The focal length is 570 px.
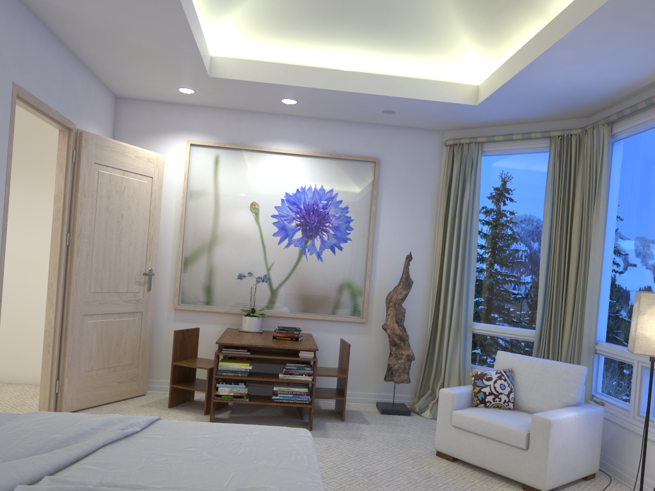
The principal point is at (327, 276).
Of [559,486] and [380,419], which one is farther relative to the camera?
[380,419]

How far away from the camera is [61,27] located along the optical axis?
3.38 metres

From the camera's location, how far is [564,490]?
334 centimetres

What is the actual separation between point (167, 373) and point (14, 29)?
290 centimetres

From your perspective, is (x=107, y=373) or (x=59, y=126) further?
(x=107, y=373)

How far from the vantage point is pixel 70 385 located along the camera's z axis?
4.05m

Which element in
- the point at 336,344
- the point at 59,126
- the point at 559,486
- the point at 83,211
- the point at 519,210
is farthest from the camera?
the point at 336,344

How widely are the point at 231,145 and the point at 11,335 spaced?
2.47 meters

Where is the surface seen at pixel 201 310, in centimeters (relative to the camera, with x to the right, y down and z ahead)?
(-109, 30, 491)

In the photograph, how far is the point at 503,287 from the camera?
15.7 ft

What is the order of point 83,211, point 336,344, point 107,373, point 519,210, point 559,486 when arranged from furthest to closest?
point 336,344 → point 519,210 → point 107,373 → point 83,211 → point 559,486

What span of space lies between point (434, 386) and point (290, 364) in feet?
4.92

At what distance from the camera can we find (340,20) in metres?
3.95

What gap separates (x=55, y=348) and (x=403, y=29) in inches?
131

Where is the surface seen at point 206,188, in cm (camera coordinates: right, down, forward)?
(-105, -75, 491)

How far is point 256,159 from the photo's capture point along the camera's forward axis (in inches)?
195

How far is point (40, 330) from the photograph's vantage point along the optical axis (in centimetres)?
482

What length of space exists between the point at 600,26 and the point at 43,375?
4.01 meters

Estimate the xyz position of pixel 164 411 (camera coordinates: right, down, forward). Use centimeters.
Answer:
(-125, 104, 433)

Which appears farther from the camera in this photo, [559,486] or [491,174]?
[491,174]

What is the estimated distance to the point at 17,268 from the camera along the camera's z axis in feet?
15.7

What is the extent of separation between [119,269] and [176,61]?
162 cm

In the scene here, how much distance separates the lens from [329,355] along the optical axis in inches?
199
